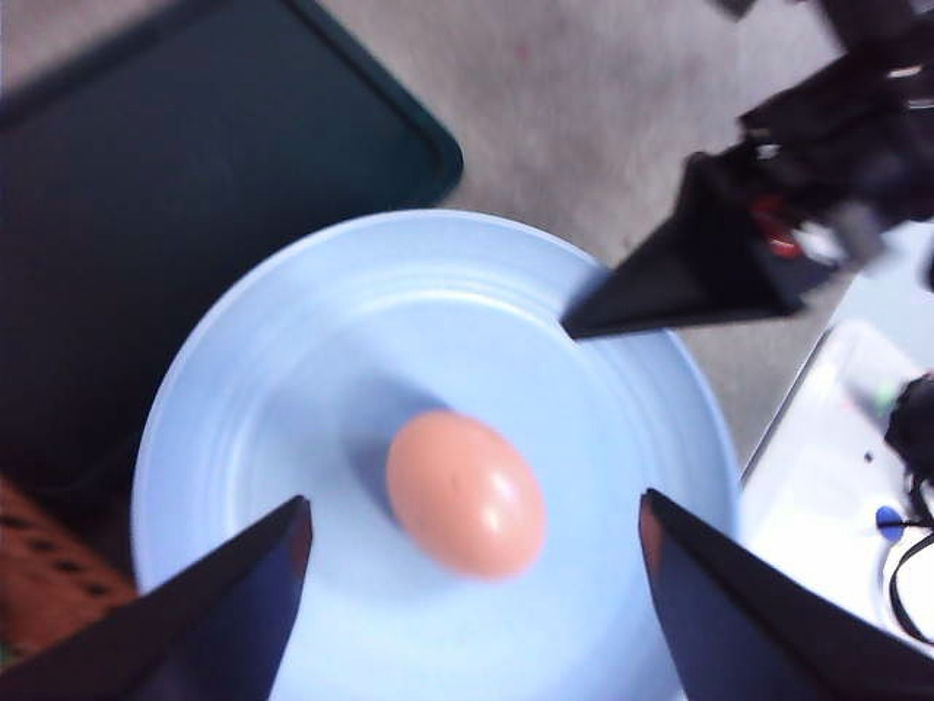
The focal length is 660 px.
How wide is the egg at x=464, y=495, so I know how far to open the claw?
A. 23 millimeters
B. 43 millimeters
B
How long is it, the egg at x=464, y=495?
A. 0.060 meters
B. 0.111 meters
A
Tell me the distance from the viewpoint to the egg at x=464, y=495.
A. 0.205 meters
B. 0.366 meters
A
